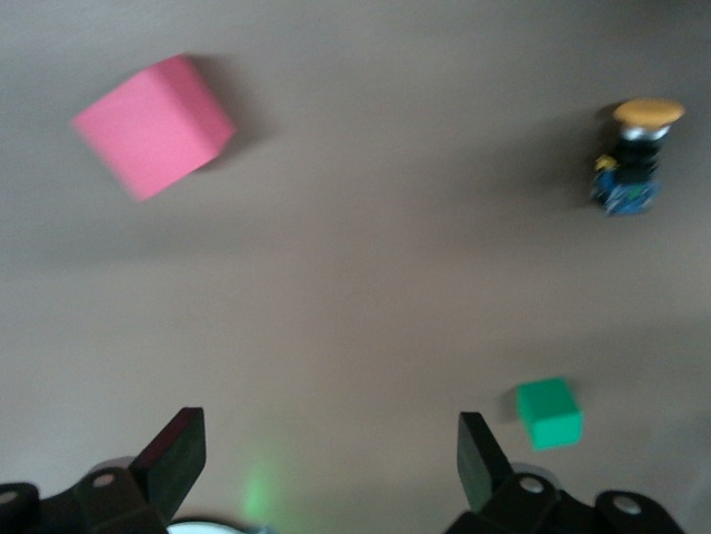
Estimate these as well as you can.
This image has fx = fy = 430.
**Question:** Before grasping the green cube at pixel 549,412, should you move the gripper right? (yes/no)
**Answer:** Yes

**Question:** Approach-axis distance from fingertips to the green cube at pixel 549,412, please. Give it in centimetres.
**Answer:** 27.1

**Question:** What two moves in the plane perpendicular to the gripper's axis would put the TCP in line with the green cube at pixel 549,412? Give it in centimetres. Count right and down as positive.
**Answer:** 20.7, 10.7

